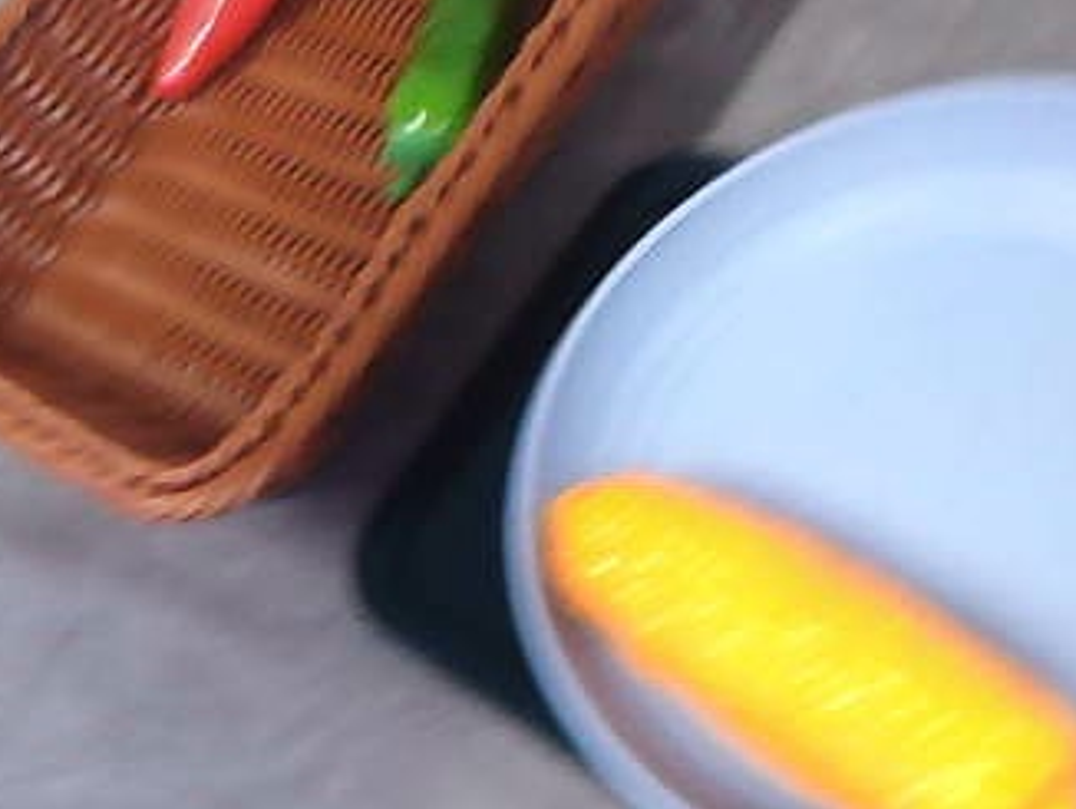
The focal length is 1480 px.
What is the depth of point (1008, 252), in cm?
36.5
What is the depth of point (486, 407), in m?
0.407
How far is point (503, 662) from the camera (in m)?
0.370
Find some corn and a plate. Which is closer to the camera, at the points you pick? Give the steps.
Corn: pixel (820, 681), depth ≈ 29.9 cm
Plate: pixel (1008, 288), depth ≈ 36.2 cm
Comparison: 29.9 < 36.2
Closer to the camera: corn
